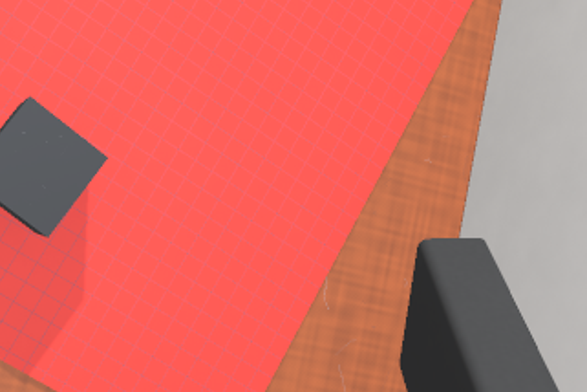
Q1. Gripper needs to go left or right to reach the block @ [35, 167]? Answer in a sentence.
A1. The block @ [35, 167] is positioned to the gripper's left.

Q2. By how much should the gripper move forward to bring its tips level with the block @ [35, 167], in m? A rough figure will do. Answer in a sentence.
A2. Depth-wise, along the approach, the block @ [35, 167] lies in front of the fingers by 0.18 m.

